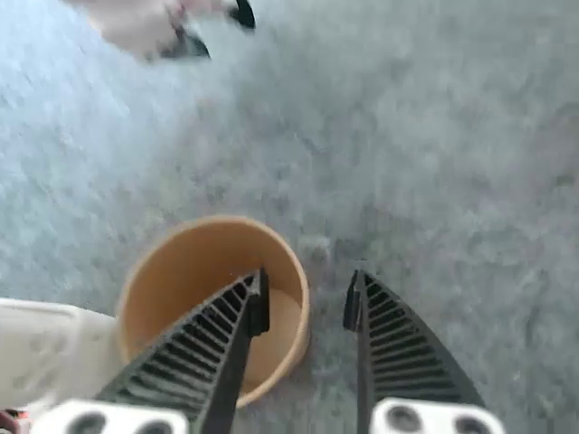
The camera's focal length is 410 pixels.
How far is the surface at (x=308, y=174) from where the picture was taken in centimetres? Round it. Leave out the unit.

27

If you measured from the camera, how much farther would the surface at (x=48, y=259) be than the surface at (x=431, y=234) in centimetres? Round it. Leave out the unit.

4

The surface at (x=480, y=100): more than 60cm from the lens or not? Write 1 for yes and 0 for no.

0

I'd like the distance from the camera to the surface at (x=398, y=393). (Unit: centimetres) Round it. Leave out the unit.

8

Using depth, how far is the surface at (x=323, y=214) from the surface at (x=267, y=173) in centimetres? Round it. Leave out the unit.

5

How far away does the surface at (x=267, y=173) sit from the point where this was shot in centimetres? Round it. Leave out the unit.

28

Camera distance of the surface at (x=323, y=214) in centimetres? Round it. Leave out the unit.

26

